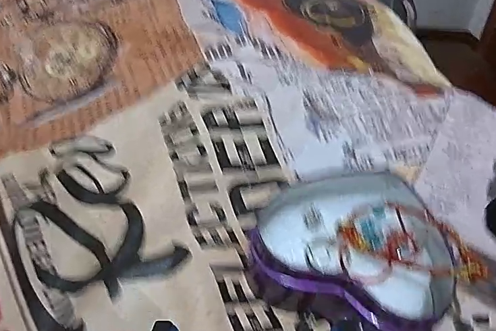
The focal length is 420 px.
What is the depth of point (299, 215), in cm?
20.6
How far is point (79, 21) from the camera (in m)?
0.456
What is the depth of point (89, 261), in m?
0.221
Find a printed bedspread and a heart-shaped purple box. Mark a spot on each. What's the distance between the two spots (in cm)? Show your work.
Printed bedspread: at (94, 144), depth ≈ 29.4 cm
Heart-shaped purple box: at (350, 259), depth ≈ 19.2 cm
Difference across the image ≈ 18.5 cm
Depth difference = 29.4 - 19.2 = 10.2 cm
Total distance = √(difference across the image² + depth difference²) = √(18.5² + 10.2²) = 21.1 cm
